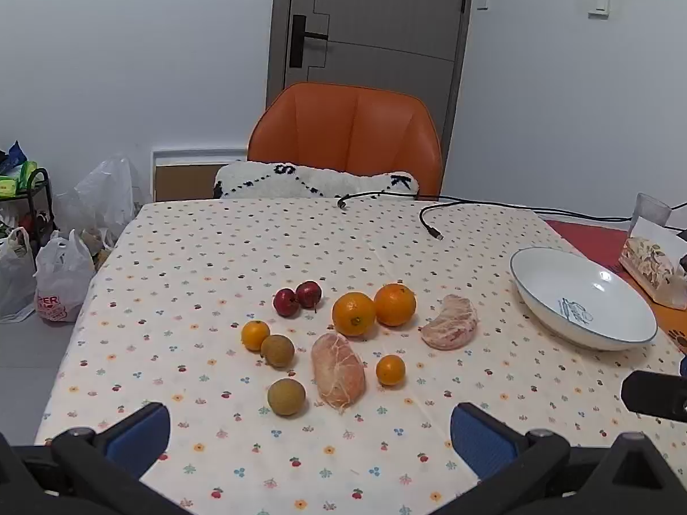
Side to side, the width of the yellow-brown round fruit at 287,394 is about 2.6 cm.
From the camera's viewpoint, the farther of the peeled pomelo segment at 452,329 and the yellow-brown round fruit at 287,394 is the peeled pomelo segment.
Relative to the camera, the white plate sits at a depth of 47.6 cm.
